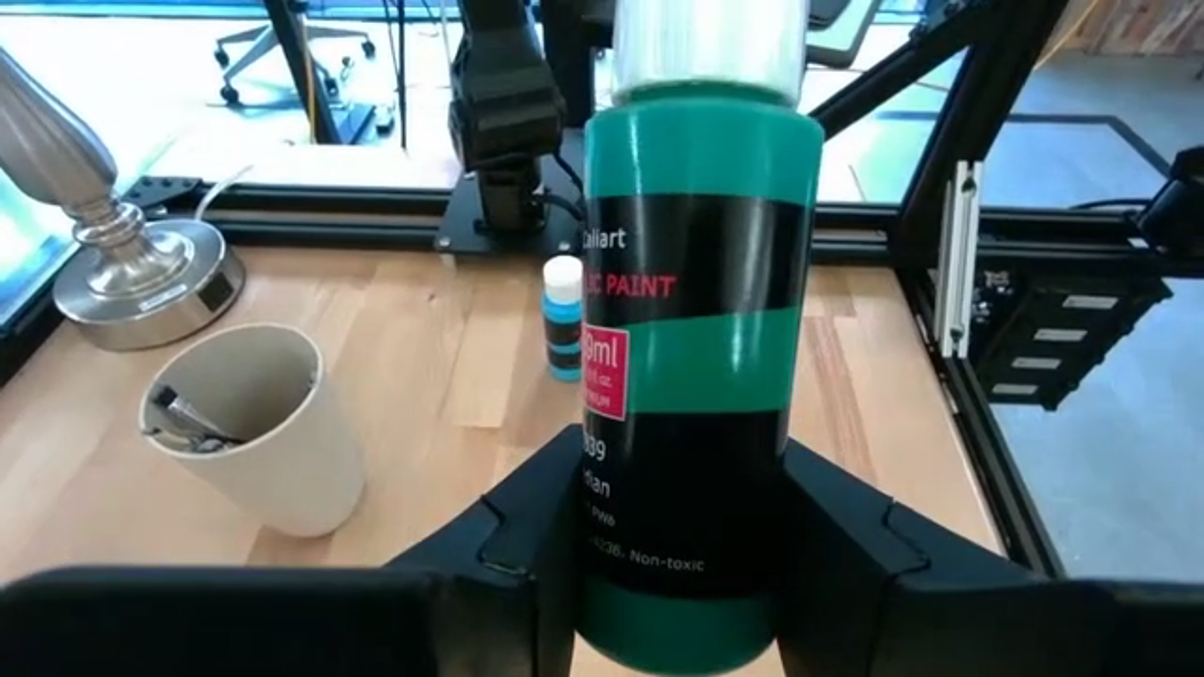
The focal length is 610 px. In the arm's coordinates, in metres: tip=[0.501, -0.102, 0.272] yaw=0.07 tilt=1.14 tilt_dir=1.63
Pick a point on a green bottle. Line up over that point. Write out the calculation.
Green bottle: at (693, 358)
Where the gripper would land: (663, 450)
Offset right in the picture ≈ 0.000 m
Offset up in the picture ≈ -0.011 m (as if seen from straight overhead; perspective puts the point's pixel above the landing spot)
Picture right, in the arm's axes = (cos(yaw), sin(yaw)) = (cos(0.07), sin(0.07)) = (0.998, 0.070)
Picture up, in the arm's axes = (-sin(yaw), cos(yaw)) = (-0.070, 0.998)
Move = offset right × picture right + offset up × picture up = 0.000 × (0.998, 0.070) + (-0.011) × (-0.070, 0.998) = (0.001, -0.011) m
New position = tip + move = (0.501, -0.102) + (0.001, -0.011) = (0.502, -0.113) m
Distance to move = √(0.001² + (-0.011)²) = 0.011 m
Lined up before the move (within 0.02 m)? 0.011 < 0.02, so yes
